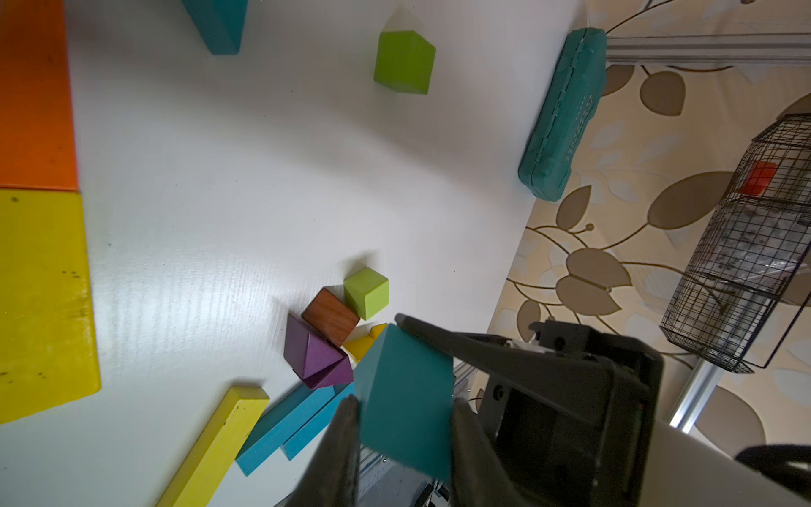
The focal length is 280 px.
fingertips to the green cube at (406, 53):
20 centimeters
lateral correction for the yellow bar at (212, 455):
left by 13 centimeters
side shift to align with the teal block at (294, 410):
left by 10 centimeters
